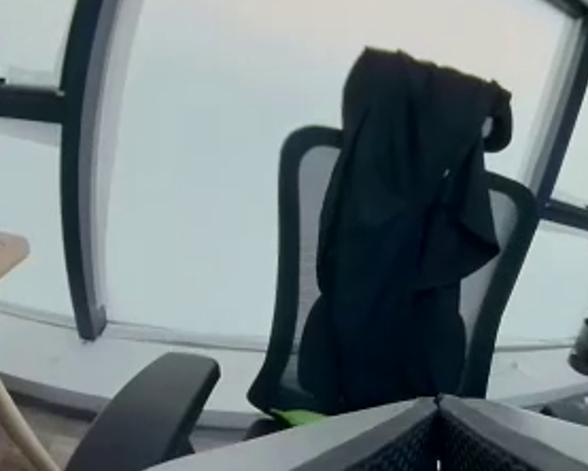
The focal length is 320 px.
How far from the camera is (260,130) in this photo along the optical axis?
1048 mm

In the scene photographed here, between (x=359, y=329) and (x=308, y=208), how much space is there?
232 millimetres

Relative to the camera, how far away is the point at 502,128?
1.739 feet

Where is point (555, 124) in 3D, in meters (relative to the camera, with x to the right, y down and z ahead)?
(0.956, -0.455, 0.911)

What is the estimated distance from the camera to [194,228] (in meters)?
1.172

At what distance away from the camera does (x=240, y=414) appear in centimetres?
101.3

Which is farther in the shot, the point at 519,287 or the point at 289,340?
the point at 519,287

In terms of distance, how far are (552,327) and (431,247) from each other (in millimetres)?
1446

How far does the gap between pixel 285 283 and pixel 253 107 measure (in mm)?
668

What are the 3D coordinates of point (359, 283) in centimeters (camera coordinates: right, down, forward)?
(10.7, 8.1, 53.7)

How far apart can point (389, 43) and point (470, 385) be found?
1.017 metres

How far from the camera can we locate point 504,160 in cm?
103.2

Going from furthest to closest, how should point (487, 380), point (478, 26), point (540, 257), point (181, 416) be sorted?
point (540, 257) → point (478, 26) → point (487, 380) → point (181, 416)

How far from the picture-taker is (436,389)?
516mm

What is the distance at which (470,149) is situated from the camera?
52.1 cm

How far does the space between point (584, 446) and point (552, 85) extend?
4.633 ft

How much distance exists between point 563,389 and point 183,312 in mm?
1725

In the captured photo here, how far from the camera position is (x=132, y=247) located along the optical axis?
120.6 cm

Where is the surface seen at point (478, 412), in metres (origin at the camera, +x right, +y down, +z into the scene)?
(0.052, 0.056, 0.079)

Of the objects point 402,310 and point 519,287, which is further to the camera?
point 519,287

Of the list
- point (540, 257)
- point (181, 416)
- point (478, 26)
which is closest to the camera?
point (181, 416)

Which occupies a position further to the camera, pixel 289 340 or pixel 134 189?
pixel 134 189

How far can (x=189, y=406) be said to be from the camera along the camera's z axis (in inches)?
12.65
